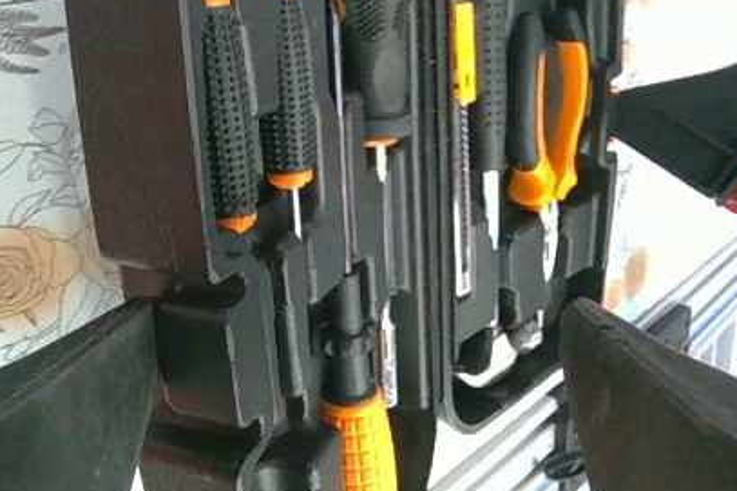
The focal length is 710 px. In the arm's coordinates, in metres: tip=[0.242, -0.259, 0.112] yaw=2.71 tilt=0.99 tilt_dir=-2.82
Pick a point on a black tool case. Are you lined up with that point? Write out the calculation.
Black tool case: at (239, 459)
Spot straight below the gripper: (290, 287)
Gap right in the image ≈ -0.022 m
Gap up in the image ≈ -0.030 m
Image right, in the arm's axes = (cos(yaw), sin(yaw)) = (cos(2.71), sin(2.71)) = (-0.908, 0.418)
Image up, in the arm's axes = (-sin(yaw), cos(yaw)) = (-0.418, -0.908)
Move = gap right × image right + gap up × image up = -0.022 × (-0.908, 0.418) + (-0.030) × (-0.418, -0.908) = (0.033, 0.018) m
Goal = tip + move = (0.242, -0.259) + (0.033, 0.018) = (0.275, -0.241) m
Distance to move = √(0.033² + 0.018²) = 0.038 m
Lined up (within 0.02 m)? 0.038 ≥ 0.02, so no
